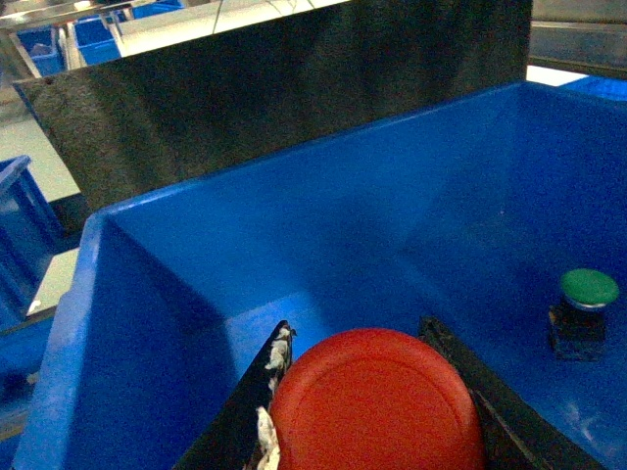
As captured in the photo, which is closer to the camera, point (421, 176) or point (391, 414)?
point (391, 414)

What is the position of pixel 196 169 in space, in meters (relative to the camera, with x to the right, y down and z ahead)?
(-0.116, -0.068, 0.363)

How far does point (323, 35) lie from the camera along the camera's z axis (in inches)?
13.67

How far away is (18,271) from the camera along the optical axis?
0.60 m

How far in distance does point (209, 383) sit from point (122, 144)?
22.6 cm

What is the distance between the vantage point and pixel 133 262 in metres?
0.34

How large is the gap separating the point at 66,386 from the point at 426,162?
36.7 centimetres

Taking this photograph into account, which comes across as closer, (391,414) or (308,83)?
(391,414)

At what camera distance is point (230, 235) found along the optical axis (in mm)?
383

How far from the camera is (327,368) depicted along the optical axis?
2.87 inches

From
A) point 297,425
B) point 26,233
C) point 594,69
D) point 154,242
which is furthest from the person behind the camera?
point 26,233

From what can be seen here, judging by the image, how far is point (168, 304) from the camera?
387 millimetres

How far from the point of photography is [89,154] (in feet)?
1.08

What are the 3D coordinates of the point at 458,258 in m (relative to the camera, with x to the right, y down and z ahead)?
(0.154, 0.017, 0.452)

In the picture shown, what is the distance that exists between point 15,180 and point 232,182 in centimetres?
51.3

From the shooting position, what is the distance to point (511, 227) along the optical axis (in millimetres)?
479

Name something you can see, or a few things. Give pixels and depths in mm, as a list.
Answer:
- green button [588,290]: 295 mm

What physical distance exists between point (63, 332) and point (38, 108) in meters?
0.19
